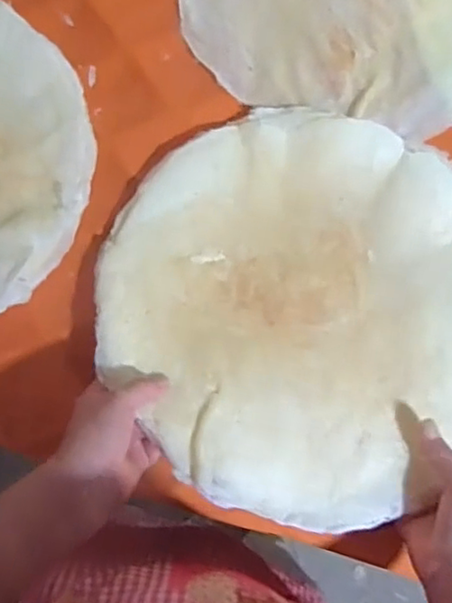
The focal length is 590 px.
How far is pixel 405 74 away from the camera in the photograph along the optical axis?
64.3 cm

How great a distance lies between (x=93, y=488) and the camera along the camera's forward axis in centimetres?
42.6

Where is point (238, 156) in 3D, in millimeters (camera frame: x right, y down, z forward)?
(8, -144, 584)

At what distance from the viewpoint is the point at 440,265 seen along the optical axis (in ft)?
1.944

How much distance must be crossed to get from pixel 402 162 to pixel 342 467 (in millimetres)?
288

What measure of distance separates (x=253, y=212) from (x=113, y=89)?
0.199m

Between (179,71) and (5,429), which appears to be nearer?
(5,429)

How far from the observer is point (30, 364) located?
54.2cm

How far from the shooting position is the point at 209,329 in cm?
54.0

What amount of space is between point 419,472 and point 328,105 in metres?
0.362

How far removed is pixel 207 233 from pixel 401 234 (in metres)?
0.183

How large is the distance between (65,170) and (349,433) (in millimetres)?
353

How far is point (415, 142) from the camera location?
608 mm

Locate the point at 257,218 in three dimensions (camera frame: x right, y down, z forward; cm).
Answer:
(2.6, -8.1, 57.9)

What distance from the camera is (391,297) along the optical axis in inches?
22.91

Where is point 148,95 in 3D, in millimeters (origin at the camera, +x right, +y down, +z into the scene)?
(-85, -219, 605)

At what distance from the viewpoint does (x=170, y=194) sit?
0.567 m

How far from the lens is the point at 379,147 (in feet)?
1.936

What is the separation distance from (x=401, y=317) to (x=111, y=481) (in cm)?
30.5
